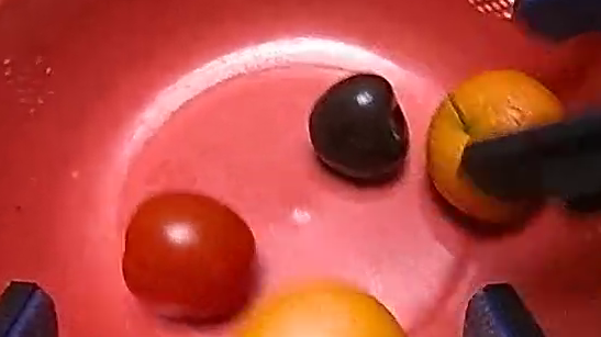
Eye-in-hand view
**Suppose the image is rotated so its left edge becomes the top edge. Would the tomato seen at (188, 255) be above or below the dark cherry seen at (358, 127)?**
above

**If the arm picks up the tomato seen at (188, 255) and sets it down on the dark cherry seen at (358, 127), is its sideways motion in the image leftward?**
no

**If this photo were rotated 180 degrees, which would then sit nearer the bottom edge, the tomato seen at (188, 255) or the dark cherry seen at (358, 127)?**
the dark cherry

